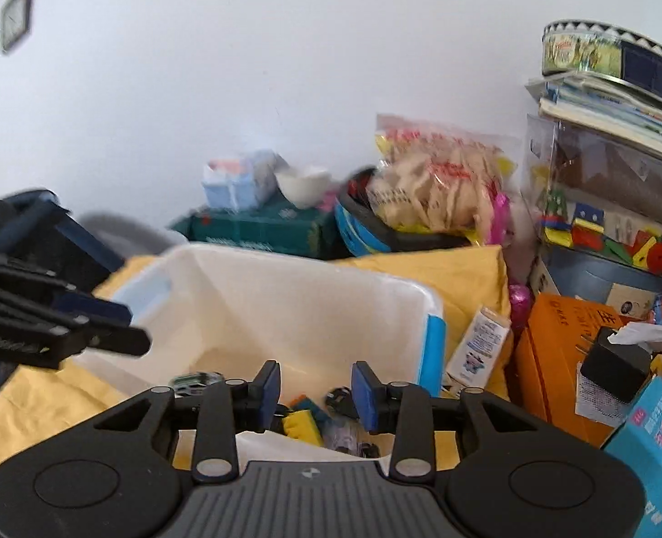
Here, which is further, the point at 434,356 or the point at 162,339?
the point at 162,339

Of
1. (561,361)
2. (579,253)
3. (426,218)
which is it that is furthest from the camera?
(426,218)

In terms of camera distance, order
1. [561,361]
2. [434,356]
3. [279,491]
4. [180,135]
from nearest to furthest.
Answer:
[279,491]
[434,356]
[561,361]
[180,135]

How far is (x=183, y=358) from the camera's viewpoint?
1.178 feet

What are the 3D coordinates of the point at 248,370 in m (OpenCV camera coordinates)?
(-0.094, 0.117, 0.370)

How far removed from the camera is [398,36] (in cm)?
51.1

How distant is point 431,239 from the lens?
49.4 centimetres

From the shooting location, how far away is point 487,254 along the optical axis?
0.39 meters

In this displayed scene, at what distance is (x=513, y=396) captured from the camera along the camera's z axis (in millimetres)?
351

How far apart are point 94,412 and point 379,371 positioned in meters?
0.32

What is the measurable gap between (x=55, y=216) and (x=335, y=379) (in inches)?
27.65

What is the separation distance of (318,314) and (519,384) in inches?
10.66

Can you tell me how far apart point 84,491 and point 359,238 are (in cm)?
50.7

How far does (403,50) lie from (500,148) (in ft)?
0.84

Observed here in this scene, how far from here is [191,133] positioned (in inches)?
28.20

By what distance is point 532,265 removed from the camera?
55.6 cm

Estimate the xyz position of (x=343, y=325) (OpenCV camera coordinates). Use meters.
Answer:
(0.012, 0.054, 0.322)

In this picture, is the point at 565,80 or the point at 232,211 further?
the point at 232,211

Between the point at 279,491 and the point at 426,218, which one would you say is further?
the point at 426,218

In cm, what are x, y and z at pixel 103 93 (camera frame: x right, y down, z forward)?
(-62.7, -50.7, 69.9)

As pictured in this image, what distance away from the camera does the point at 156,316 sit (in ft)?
1.01

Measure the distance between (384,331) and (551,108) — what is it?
0.31m

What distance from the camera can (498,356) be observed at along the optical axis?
37.1 centimetres
